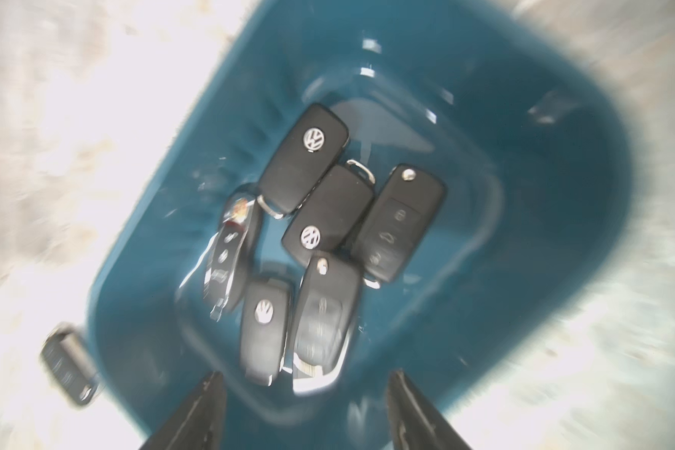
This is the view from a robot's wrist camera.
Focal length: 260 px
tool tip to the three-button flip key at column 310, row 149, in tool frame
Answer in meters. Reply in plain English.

0.002 metres right, 0.059 metres up and 0.102 metres forward to get there.

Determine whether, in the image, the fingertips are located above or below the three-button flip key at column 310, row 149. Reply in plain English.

The fingertips appear below the three-button flip key at column 310, row 149 in the image.

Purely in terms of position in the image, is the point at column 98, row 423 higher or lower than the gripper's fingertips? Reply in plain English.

In the image, the point at column 98, row 423 appears lower than the gripper's fingertips.

